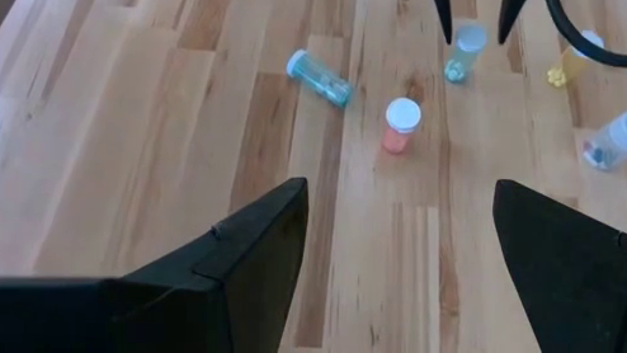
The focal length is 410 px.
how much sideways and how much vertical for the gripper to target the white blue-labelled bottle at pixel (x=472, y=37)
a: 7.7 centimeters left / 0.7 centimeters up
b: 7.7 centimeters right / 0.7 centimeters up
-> b: 7.7 centimeters right / 0.7 centimeters up
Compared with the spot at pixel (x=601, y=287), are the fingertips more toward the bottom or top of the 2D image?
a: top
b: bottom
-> a: top
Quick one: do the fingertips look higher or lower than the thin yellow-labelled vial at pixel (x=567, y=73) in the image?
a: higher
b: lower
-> b: lower
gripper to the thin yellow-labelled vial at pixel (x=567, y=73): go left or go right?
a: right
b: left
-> a: right
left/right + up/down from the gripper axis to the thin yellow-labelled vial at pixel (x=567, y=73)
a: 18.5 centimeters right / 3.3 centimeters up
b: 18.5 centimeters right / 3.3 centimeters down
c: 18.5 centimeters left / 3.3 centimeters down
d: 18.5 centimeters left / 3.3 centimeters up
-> b: 18.5 centimeters right / 3.3 centimeters down
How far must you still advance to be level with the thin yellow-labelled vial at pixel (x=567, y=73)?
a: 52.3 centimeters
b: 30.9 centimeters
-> b: 30.9 centimeters
